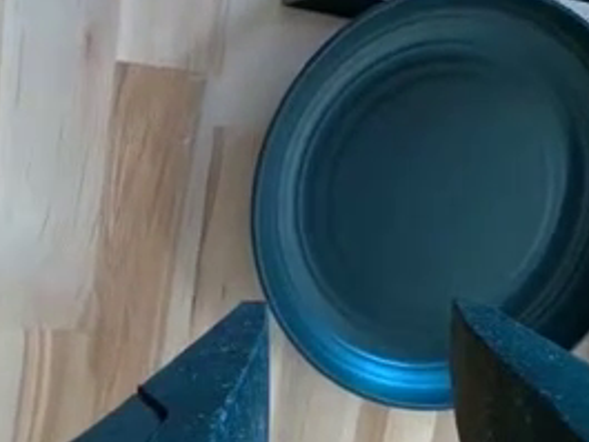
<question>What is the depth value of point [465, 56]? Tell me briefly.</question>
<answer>Depth: 32.3 centimeters.</answer>
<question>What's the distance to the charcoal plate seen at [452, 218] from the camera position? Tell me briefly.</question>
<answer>I'd estimate 35.0 centimeters.</answer>
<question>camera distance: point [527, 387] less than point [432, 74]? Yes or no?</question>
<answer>yes</answer>
